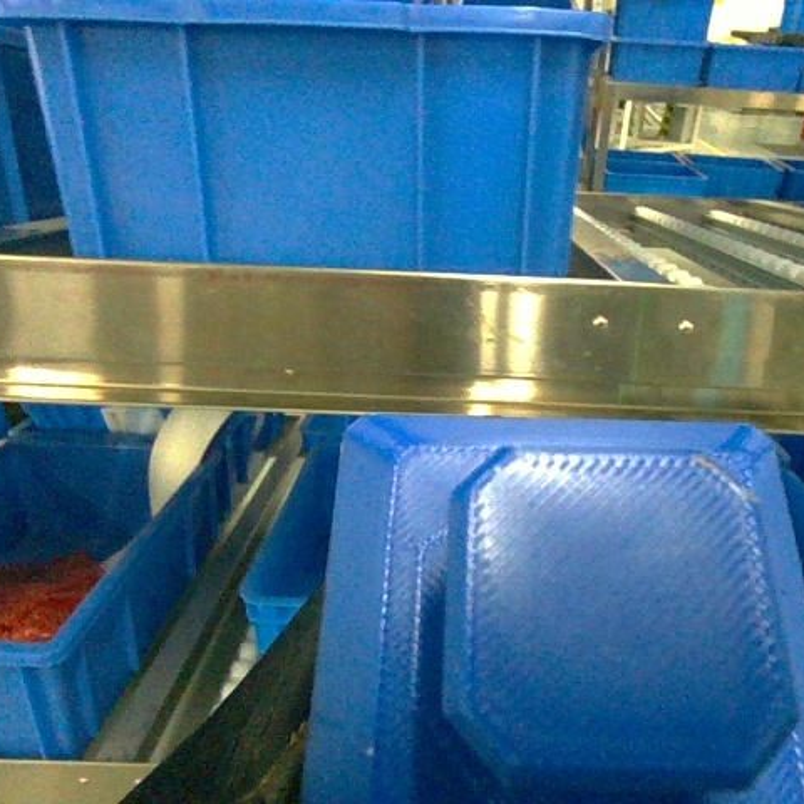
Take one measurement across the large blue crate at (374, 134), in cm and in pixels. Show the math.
Physical size: about 30.7 cm
Opposite edges: (49, 121), (578, 143)
Size in pixels = sqrt((578 - 49)^2 + (143 - 121)^2) = 529 px
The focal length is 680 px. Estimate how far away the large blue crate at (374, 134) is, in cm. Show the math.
Depth = focal length * physical size / size in pixels = 680 * 30.7 / 529 = 39.5 cm
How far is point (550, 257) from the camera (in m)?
0.430
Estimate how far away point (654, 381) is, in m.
0.456
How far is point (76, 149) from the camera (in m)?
0.393
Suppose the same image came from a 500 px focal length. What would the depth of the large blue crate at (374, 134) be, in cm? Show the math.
Depth = focal length * physical size / size in pixels = 500 * 30.7 / 529 = 29.0 cm
